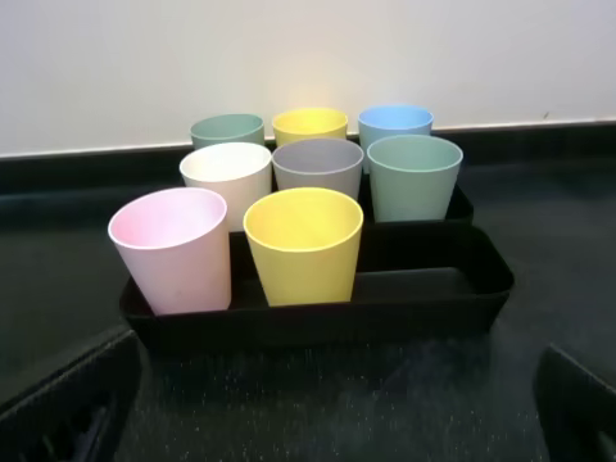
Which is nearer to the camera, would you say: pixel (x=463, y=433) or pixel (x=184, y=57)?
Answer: Pixel (x=463, y=433)
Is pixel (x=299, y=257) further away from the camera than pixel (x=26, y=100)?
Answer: No
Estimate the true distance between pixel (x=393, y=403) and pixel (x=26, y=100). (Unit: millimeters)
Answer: 500 mm
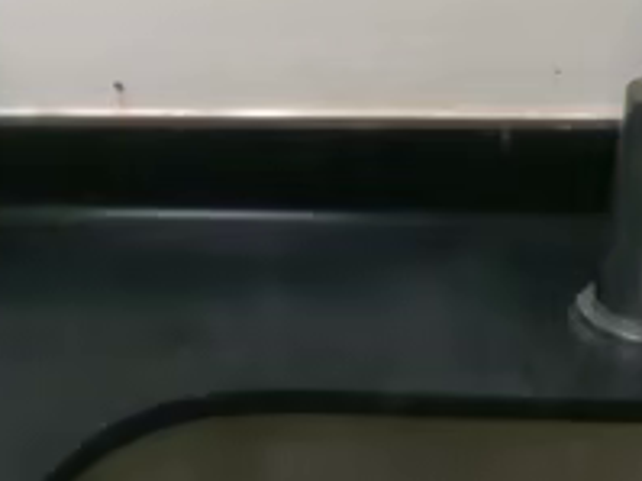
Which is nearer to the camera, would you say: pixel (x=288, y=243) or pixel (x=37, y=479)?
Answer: Pixel (x=37, y=479)
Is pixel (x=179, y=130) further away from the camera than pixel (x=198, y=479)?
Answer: Yes
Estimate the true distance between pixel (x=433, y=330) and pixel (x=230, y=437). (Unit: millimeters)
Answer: 94 mm
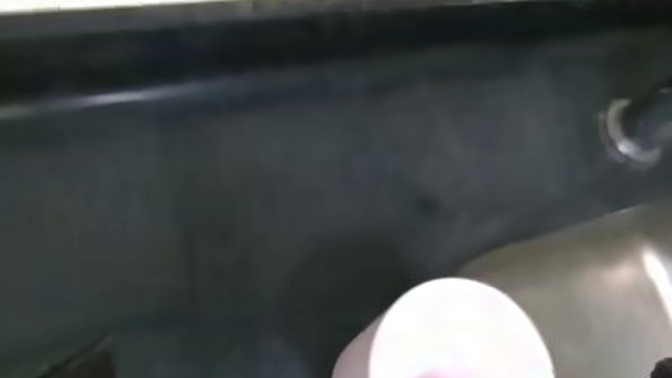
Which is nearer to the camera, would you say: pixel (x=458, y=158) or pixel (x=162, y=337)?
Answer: Pixel (x=162, y=337)
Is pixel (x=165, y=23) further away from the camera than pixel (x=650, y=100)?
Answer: No
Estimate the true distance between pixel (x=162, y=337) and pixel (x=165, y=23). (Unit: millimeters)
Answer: 147 mm
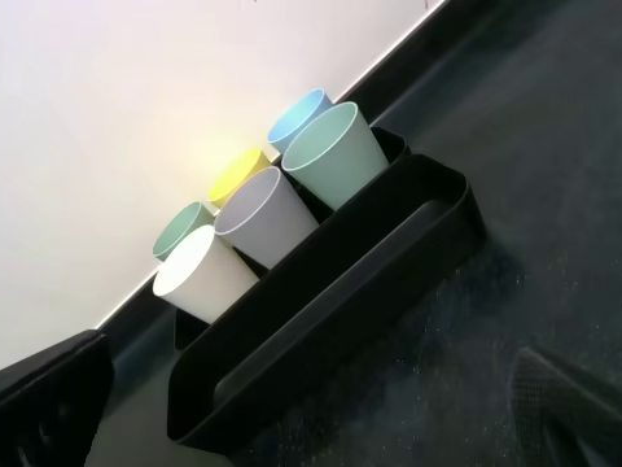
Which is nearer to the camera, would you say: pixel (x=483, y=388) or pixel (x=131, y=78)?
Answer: Pixel (x=483, y=388)
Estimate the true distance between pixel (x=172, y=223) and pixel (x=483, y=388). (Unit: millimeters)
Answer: 363 mm
